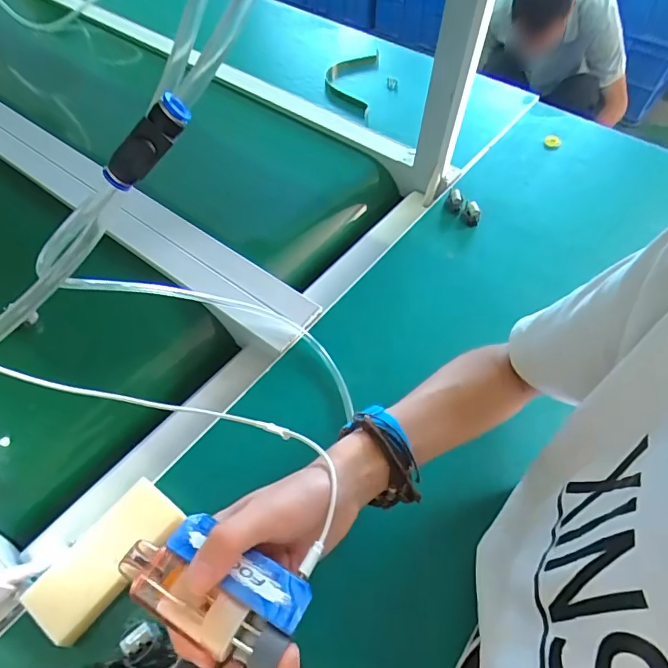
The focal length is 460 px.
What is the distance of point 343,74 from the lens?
2.802ft

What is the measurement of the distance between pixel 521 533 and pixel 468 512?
0.07m

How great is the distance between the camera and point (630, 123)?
6.785 feet

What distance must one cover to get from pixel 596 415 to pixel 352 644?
0.27m

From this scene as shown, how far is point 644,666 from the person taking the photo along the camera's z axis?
20.5 cm

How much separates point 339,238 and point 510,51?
845mm

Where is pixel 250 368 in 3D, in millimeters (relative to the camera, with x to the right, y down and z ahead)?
(-96, 40, 538)

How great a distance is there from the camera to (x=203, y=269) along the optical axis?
589 mm

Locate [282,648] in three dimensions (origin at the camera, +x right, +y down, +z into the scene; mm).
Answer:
(-24, 146, 215)

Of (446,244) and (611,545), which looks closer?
(611,545)

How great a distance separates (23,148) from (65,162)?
0.08m

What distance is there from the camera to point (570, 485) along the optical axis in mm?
319

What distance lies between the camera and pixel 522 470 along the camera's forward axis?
450 millimetres

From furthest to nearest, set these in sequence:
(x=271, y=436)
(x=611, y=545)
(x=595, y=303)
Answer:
(x=271, y=436), (x=595, y=303), (x=611, y=545)

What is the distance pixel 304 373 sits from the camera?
1.679 ft

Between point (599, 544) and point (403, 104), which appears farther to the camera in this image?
point (403, 104)

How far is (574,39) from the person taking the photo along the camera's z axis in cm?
119.6

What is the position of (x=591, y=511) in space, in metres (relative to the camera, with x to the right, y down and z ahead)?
(0.153, 0.106, 0.276)

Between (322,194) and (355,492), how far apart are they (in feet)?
2.07

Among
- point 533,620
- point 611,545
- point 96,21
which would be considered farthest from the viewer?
point 96,21

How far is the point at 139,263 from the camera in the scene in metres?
0.60

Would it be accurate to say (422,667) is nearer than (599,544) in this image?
No

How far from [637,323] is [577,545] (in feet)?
0.44
